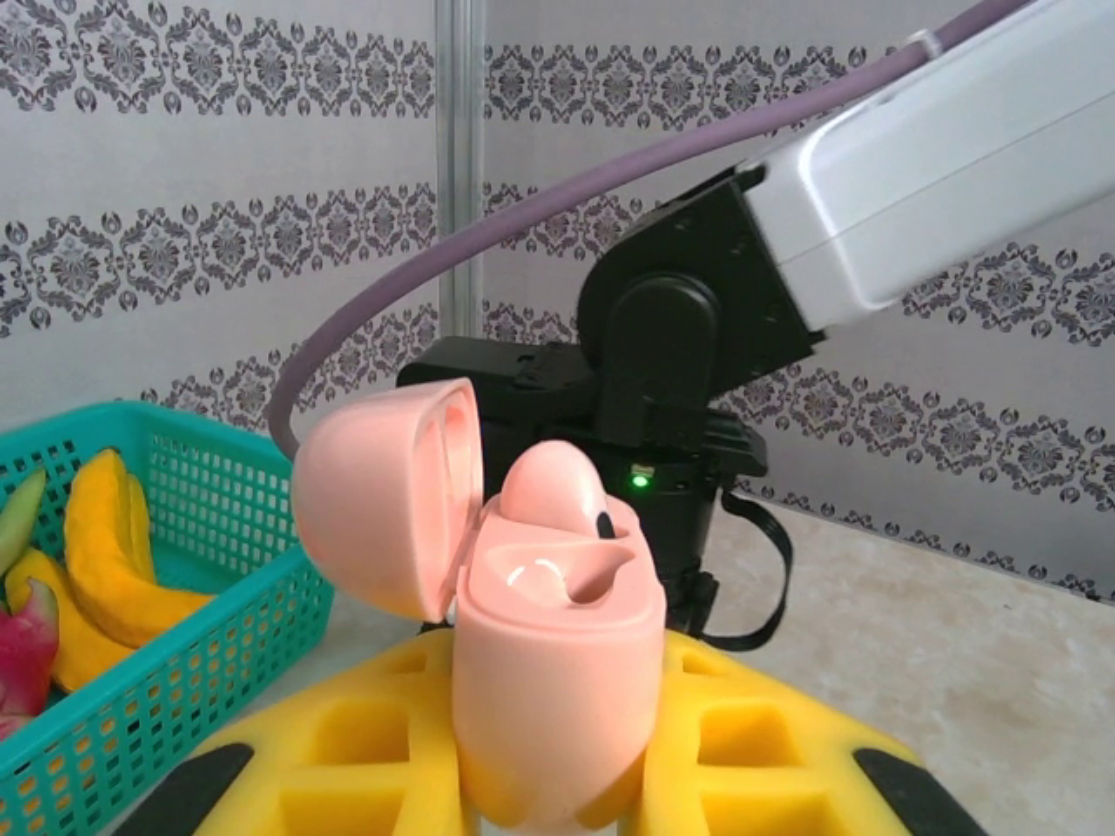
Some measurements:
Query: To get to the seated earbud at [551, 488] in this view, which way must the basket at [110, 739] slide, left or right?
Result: right
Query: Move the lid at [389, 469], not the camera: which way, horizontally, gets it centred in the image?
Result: right
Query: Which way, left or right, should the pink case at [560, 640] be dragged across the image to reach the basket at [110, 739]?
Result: left
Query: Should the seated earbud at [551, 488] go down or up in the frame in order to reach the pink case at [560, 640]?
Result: down
